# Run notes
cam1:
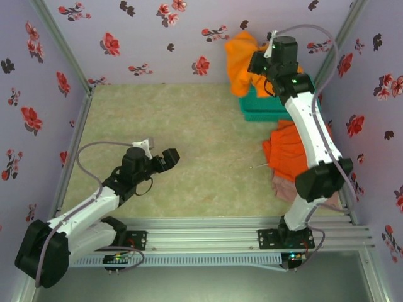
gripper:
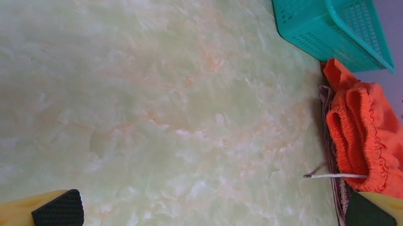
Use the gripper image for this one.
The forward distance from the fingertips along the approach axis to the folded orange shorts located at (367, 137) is 27.9 cm.
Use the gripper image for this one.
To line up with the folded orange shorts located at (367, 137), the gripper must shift right.
